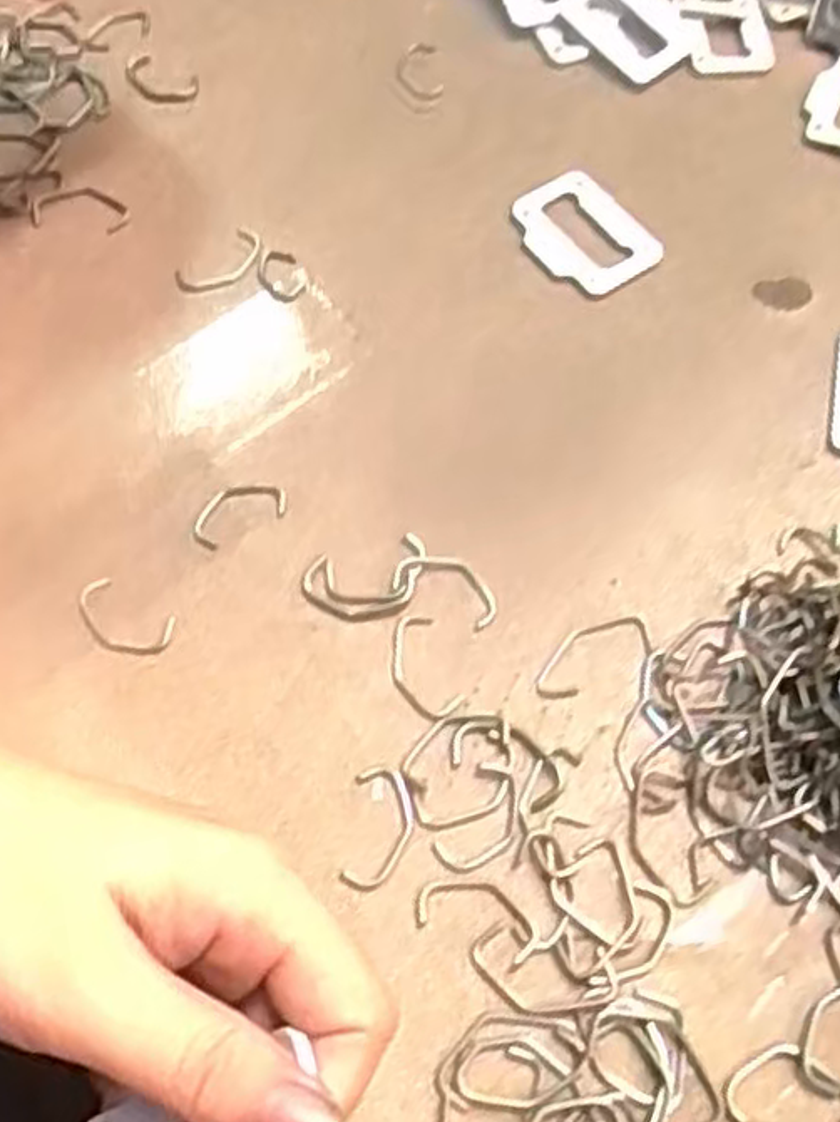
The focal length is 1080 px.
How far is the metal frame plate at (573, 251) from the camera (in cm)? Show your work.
Opposite edges: (529, 191), (628, 285)
Real size ≈ 5.0 cm
Apparent size = √((628 − 529)² + (285 − 191)²) = 137 px
Depth = focal length × real size ÷ apparent size = 1080 × 5.0 ÷ 137 = 39.4 cm
